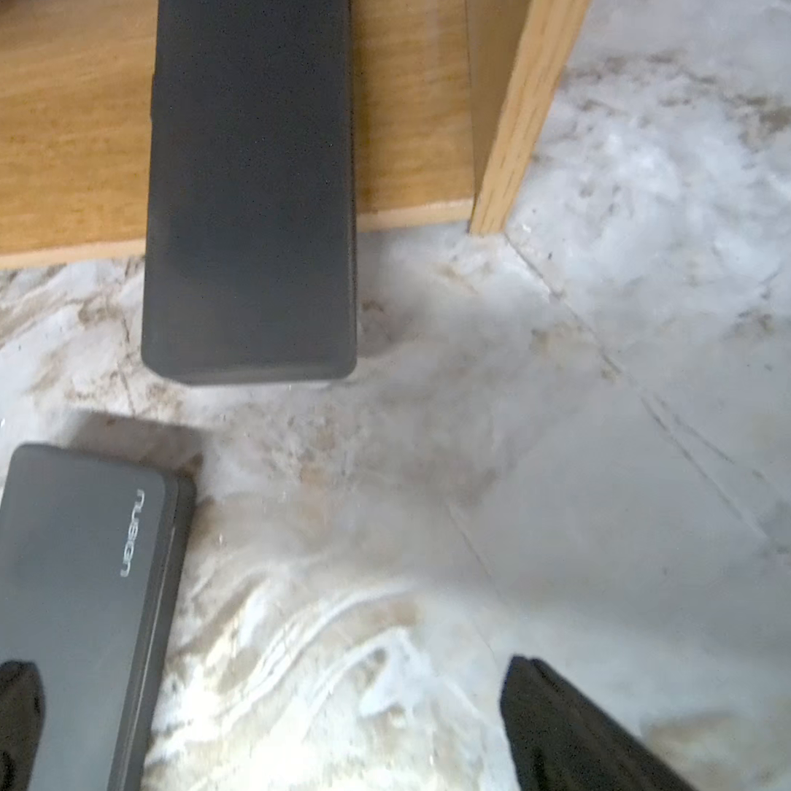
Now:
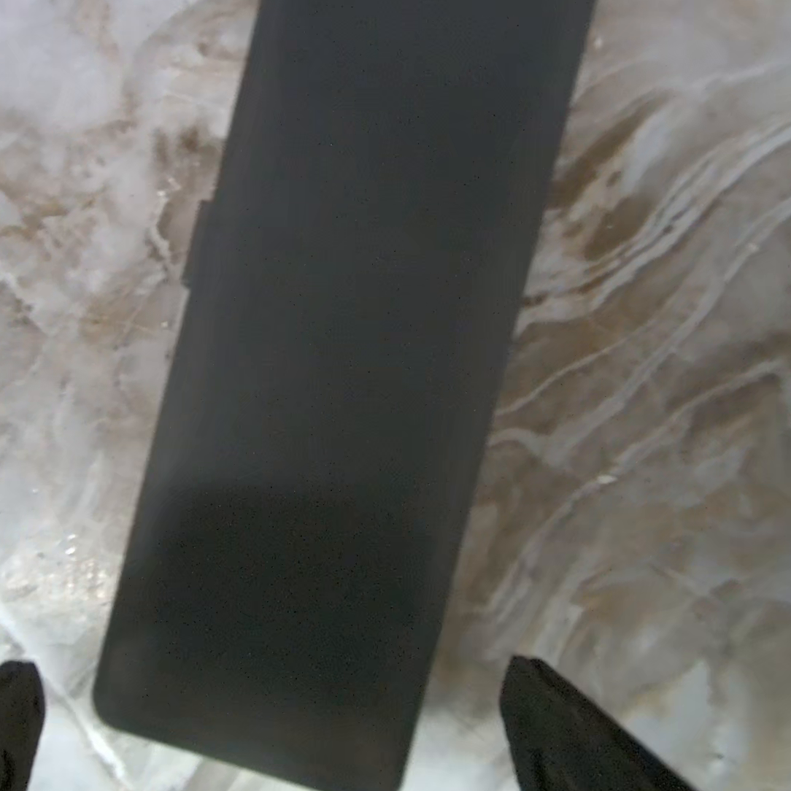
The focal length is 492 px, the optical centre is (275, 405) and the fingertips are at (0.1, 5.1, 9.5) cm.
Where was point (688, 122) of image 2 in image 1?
[280, 593]
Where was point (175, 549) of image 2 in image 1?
out of view
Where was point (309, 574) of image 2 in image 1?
out of view
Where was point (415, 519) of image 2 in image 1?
out of view
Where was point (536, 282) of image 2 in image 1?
[187, 710]
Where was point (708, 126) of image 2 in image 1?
[293, 596]
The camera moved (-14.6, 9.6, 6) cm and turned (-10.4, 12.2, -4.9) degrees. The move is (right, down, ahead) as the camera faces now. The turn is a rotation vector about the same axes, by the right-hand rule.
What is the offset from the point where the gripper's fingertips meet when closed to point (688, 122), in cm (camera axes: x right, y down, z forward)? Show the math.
Match in image 1: (280, 593)
Lens distortion: small
With the camera's turn undone = (280, 593) rotated by (10.4, -12.2, 4.9) degrees = (164, 495)
Shift in x = 164 - 688 = -524 px
Pixels from centre = 164 - 275 = -111 px
Depth = (focal length * move right - pixels from centre * move ahead) / shift = (492 * (-14.6) - (-111) * 6) / (-524) = (-7183.2 - (-666)) / (-524) = -6517.2 / (-524) = 12.4 cm
Right of the camera ≈ 10.5 cm
Down from the camera ≈ -6.7 cm
From the fingertips = (right, down, depth) - fingertips = (10.5, -6.7, 12.4) - (0.1, 5.1, 9.5) = (10.4, -11.8, 2.9) cm
Is that point where the fingertips would close? no
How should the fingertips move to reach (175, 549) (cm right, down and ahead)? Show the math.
Match in image 1: out of view, so can't triangulate
Depth ≈ 10.3 cm
Right of the camera ≈ -2.1 cm
Down from the camera ≈ 2.8 cm
From the fingertips = (right, down, depth) - fingertips = (-2.1, 2.8, 10.3) - (0.1, 5.1, 9.5) = (-2.2, -2.3, 0.8) cm
Is that point where the fingertips would close? no
